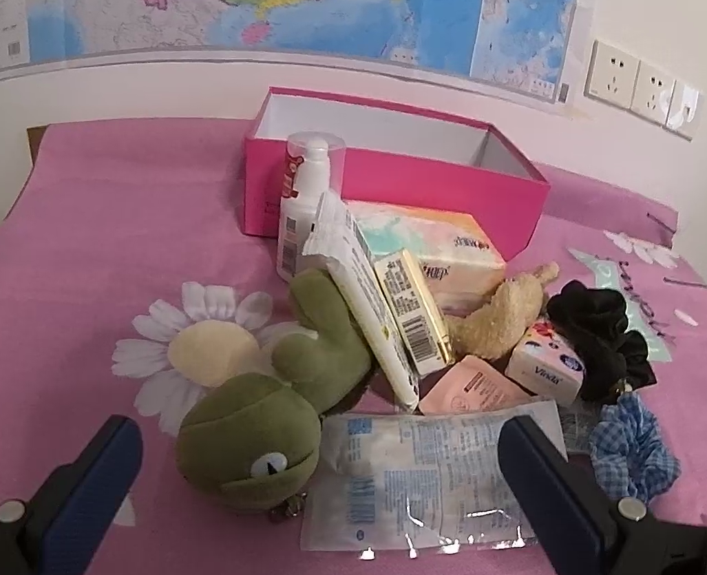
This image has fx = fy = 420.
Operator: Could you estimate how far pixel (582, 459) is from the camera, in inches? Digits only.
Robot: 8.8
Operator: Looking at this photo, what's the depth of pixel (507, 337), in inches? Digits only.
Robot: 10.3
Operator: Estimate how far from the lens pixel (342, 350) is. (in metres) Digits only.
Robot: 0.207
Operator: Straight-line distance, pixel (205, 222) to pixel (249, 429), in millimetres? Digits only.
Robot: 282
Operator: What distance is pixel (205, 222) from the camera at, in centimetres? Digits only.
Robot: 39.8
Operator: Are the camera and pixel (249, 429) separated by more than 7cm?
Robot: Yes.
